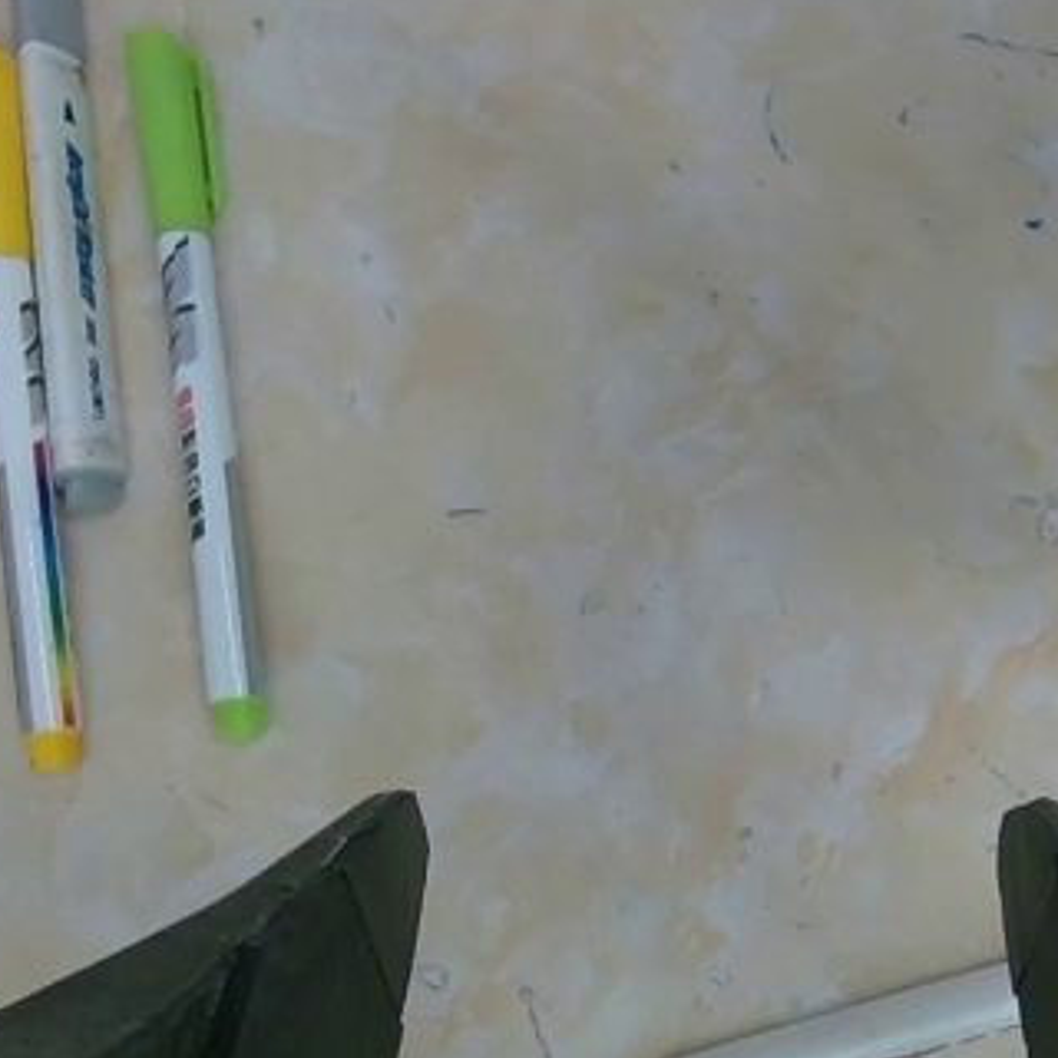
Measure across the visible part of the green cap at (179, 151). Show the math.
Real span ≈ 4.1 cm
Edge pixels: (162, 31), (191, 231)
Span in pixels = √((191 - 162)² + (231 - 31)²) = 202 px
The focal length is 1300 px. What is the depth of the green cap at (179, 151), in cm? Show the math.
Depth = focal length · real span / span in pixels = 1300 · 4.1 / 202 = 26.4 cm
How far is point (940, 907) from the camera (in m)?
0.260
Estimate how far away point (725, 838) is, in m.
0.259
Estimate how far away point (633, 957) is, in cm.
25.6
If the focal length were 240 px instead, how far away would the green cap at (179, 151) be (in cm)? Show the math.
Depth = focal length · real span / span in pixels = 240 · 4.1 / 202 = 4.9 cm
